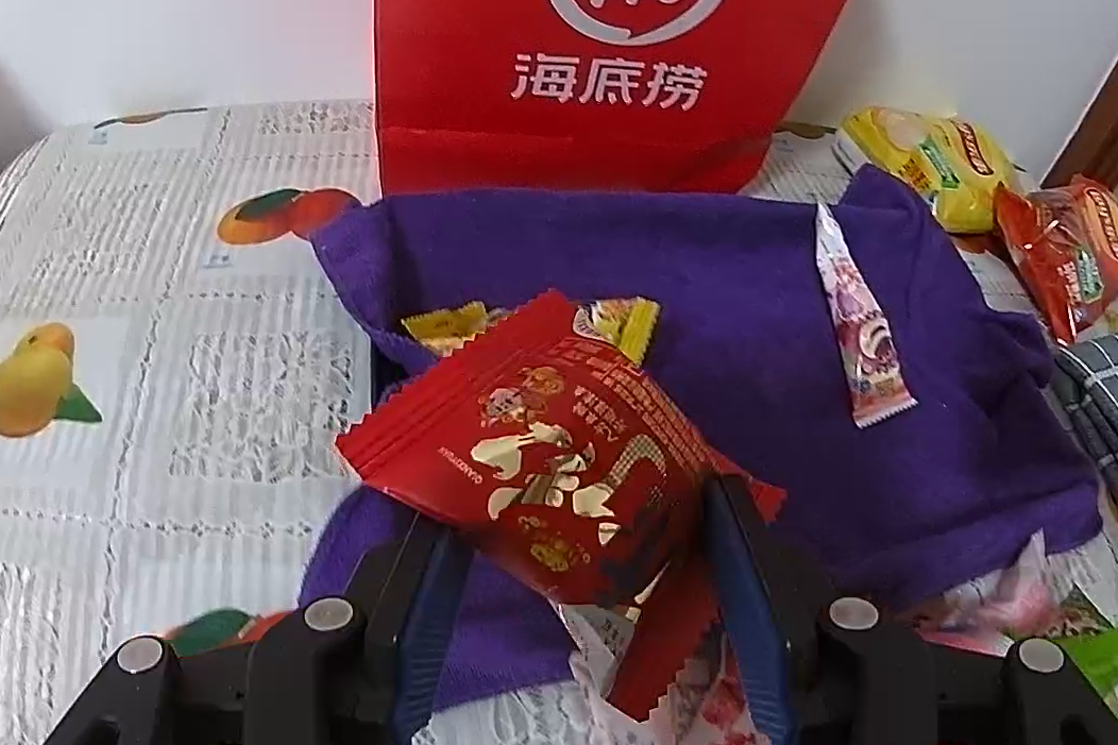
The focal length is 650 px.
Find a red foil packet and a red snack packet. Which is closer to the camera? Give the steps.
Red foil packet: at (537, 441), depth ≈ 10.2 cm
Red snack packet: at (1068, 240), depth ≈ 38.0 cm
Depths: 10.2 < 38.0
Closer to the camera: red foil packet
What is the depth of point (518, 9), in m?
0.263
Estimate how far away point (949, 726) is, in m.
0.060
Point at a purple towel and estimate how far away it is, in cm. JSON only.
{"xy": [915, 504], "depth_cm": 27.5}
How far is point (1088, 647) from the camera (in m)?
0.171
